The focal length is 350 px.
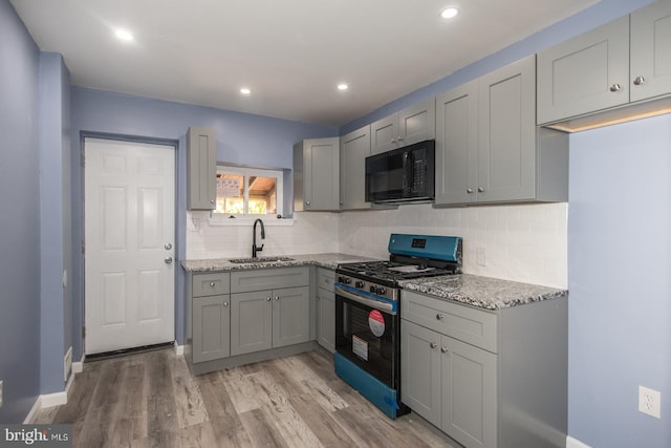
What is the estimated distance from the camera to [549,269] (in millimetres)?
2113

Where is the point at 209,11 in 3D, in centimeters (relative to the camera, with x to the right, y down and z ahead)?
(-72, -121, 197)

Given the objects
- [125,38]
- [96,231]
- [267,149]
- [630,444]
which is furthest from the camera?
[267,149]

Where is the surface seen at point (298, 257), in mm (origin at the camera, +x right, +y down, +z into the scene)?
(-416, 375, 3889)

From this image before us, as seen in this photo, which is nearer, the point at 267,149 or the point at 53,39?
the point at 53,39

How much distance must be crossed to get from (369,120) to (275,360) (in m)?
2.70

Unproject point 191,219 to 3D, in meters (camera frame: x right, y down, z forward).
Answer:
(-1.46, -0.04, 3.52)

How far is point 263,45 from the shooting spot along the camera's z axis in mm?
2363

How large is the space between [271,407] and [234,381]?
1.85ft

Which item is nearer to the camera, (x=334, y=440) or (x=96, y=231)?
(x=334, y=440)

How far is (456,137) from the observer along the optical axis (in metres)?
2.36

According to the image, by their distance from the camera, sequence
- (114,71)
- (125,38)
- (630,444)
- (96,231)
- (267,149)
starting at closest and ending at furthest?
1. (630,444)
2. (125,38)
3. (114,71)
4. (96,231)
5. (267,149)

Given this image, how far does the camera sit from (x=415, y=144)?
2.60m

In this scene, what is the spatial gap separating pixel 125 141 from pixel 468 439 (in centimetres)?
372

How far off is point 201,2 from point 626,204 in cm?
250

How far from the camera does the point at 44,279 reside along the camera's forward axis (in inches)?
96.4

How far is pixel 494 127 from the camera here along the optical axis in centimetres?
213

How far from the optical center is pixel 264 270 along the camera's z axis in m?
3.26

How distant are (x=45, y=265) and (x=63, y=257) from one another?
131 millimetres

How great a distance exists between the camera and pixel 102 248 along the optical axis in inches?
131

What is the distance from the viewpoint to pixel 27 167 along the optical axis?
2197 mm

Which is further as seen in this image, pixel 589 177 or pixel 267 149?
pixel 267 149

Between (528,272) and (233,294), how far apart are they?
2.36 m
